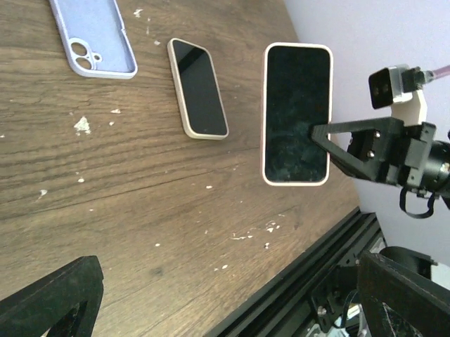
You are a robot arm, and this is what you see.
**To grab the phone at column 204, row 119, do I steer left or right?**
left

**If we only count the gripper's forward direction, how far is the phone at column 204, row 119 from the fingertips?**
0.309 metres

